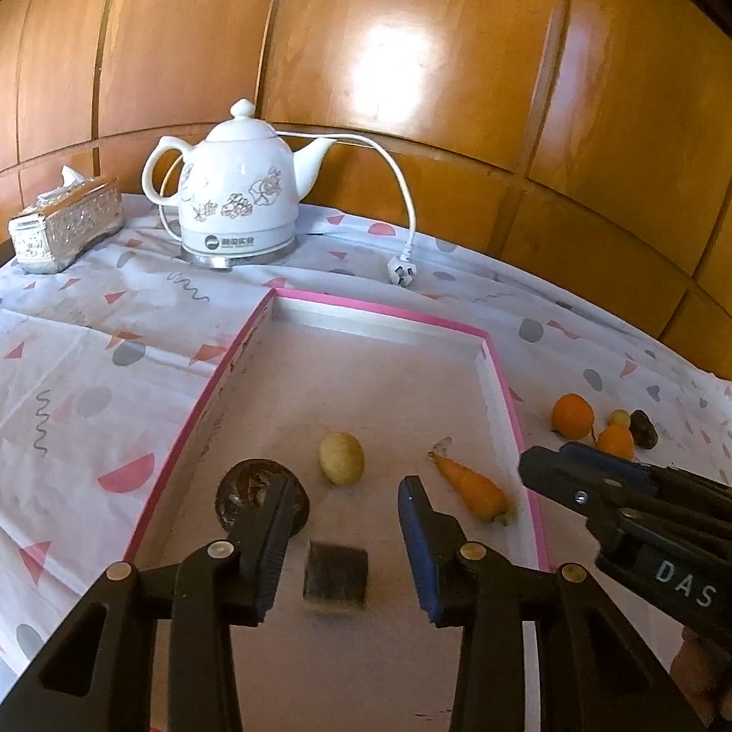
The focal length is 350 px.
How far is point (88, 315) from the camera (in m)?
0.271
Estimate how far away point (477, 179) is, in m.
0.388
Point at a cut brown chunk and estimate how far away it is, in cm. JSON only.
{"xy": [337, 575], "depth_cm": 12.9}
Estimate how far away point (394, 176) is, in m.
0.412
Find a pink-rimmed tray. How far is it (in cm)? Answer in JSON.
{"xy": [505, 389], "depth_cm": 22.2}
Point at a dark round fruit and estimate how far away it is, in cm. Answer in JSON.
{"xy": [249, 493], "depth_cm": 14.8}
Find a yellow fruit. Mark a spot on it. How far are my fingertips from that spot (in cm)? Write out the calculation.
Where the fingertips would meet: pixel (343, 482), depth ≈ 13.1 cm
Yellow fruit: pixel (342, 458), depth ≈ 17.5 cm
Ahead = object depth - fingertip depth = 17.5 - 13.1 = 4.4 cm
Right of the fingertips ≈ 0.0 cm
Down from the fingertips ≈ -0.1 cm
Total distance = sqrt(ahead^2 + right^2 + down^2) = sqrt(4.4^2 + 0.0^2 + (-0.1)^2) = 4.4 cm
